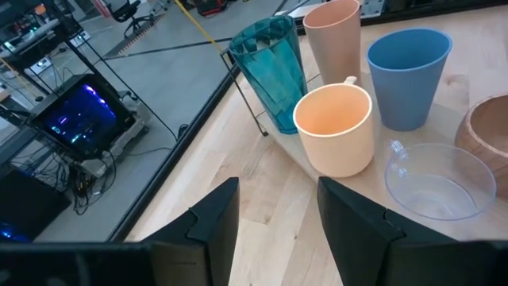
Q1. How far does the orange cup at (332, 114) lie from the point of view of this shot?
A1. I'd estimate 12.8in.

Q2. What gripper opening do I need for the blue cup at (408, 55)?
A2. Close to 2.9in.

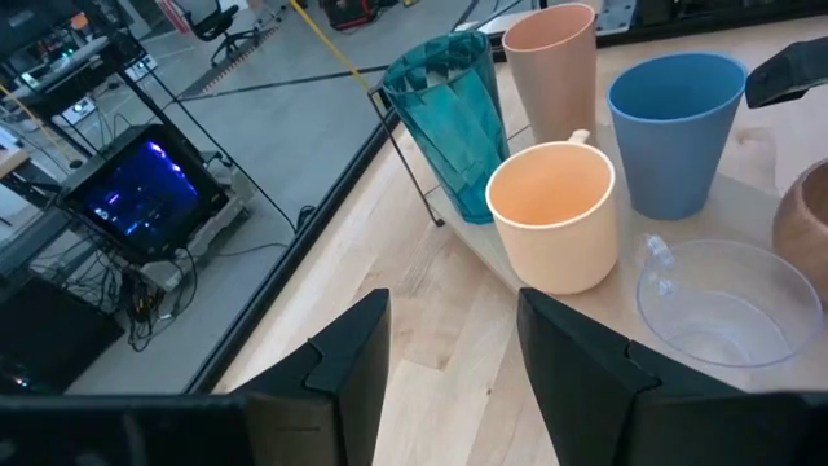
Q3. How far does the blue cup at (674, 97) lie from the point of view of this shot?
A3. I'd estimate 12.2in.

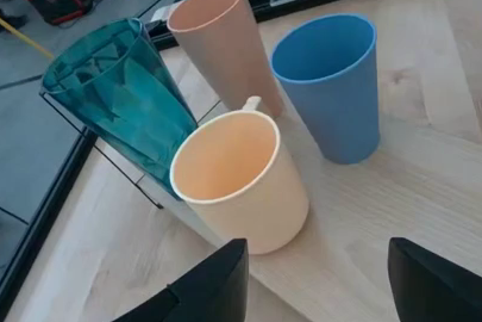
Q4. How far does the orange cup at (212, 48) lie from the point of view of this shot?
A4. I'd estimate 13.1in.

